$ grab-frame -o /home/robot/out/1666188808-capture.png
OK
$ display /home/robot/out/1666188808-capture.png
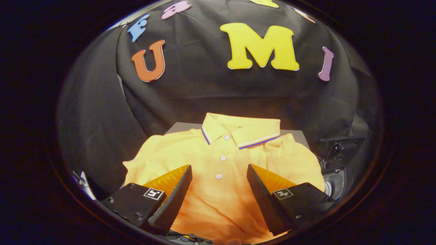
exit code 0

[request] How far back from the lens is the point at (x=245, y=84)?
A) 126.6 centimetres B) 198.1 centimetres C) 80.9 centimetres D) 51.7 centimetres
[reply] D
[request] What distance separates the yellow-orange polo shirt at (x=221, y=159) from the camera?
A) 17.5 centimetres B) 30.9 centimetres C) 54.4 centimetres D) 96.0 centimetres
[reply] A
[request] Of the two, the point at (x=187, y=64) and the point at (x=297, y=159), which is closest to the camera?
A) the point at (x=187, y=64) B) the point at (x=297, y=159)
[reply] B
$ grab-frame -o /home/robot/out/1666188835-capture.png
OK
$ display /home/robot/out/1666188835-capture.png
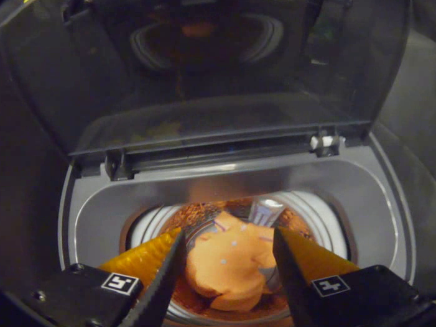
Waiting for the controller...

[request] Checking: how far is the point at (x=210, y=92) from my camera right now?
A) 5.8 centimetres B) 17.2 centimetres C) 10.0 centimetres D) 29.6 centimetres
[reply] B
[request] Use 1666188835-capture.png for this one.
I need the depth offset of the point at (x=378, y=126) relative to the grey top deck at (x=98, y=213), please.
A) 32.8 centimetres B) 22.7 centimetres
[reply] B
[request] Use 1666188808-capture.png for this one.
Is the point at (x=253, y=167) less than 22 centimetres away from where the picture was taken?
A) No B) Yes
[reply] B
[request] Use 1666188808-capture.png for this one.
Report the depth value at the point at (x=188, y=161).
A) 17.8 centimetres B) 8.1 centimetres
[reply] A
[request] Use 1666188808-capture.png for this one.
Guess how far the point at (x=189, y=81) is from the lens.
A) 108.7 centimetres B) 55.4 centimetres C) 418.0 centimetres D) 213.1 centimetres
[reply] B
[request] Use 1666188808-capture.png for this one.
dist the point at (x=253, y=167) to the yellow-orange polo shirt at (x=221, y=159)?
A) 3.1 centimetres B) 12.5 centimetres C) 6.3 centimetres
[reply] C
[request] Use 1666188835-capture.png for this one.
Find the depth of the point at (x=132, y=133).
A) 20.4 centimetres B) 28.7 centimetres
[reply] A
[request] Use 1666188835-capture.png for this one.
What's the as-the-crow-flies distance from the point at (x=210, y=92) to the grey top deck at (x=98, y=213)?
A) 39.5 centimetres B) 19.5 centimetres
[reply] B
